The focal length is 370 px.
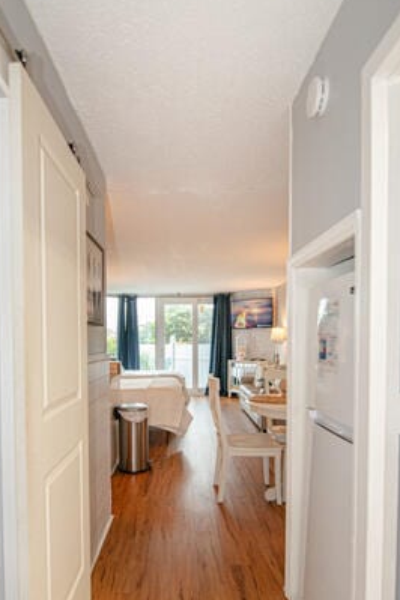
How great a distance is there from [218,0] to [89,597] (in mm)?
2524

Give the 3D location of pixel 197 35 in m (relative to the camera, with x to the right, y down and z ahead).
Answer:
(-0.02, -0.99, 1.62)

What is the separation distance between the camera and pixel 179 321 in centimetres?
931

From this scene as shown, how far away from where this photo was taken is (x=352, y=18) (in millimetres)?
1447

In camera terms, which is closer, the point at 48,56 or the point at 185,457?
the point at 48,56

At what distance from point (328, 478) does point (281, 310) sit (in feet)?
22.4

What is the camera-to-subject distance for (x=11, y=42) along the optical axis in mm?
1250

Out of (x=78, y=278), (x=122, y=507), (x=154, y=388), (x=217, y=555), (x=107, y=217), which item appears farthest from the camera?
(x=154, y=388)

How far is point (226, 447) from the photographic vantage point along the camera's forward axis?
9.61 feet

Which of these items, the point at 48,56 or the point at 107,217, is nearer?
the point at 48,56

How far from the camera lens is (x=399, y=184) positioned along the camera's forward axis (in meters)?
1.20

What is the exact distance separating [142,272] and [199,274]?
1.03m

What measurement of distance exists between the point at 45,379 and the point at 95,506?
131 centimetres

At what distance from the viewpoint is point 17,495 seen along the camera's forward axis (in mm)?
965

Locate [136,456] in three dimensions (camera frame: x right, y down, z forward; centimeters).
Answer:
(-64, 158, 350)

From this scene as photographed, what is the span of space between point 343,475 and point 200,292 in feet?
25.5

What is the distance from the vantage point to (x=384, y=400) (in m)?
1.11

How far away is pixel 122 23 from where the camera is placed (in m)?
1.54

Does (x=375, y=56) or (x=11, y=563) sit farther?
(x=375, y=56)

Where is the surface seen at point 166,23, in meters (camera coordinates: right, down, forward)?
(-0.14, -1.00, 1.55)

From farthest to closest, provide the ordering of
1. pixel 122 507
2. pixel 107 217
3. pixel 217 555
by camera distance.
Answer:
pixel 107 217 → pixel 122 507 → pixel 217 555

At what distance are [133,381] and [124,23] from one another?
13.5 feet

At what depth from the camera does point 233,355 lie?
904 centimetres
